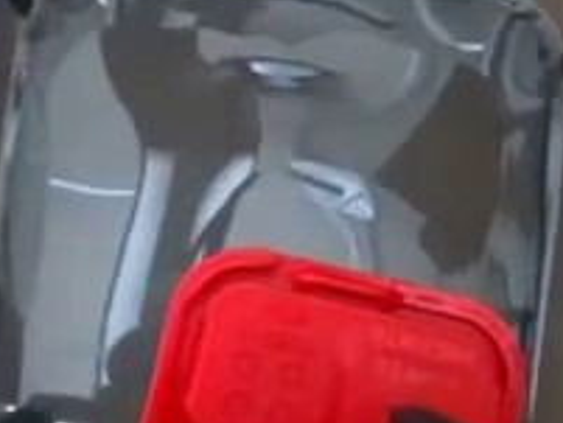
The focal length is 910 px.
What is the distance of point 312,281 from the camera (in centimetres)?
12.2

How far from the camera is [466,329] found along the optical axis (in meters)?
0.123

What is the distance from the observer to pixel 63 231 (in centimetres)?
20.4

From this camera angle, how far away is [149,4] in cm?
21.3

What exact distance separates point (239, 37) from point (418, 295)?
0.107m

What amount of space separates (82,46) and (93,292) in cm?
5.7

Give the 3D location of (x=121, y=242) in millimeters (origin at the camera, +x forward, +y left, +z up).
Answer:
(204, 37, -7)

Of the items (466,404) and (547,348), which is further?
(547,348)

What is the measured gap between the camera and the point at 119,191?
20.6 cm

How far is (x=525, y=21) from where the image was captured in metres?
0.218

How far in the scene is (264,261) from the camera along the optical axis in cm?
12.2

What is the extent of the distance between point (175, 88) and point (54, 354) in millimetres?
67

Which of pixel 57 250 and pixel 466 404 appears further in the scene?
pixel 57 250

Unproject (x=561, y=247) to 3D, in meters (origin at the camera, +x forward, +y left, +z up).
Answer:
(0.211, -0.060, -0.009)

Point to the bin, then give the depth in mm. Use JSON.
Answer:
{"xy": [77, 65], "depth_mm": 209}

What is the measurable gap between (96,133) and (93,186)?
1.2 cm

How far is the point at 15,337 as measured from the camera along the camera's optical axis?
19.9 cm

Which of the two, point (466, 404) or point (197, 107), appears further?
point (197, 107)
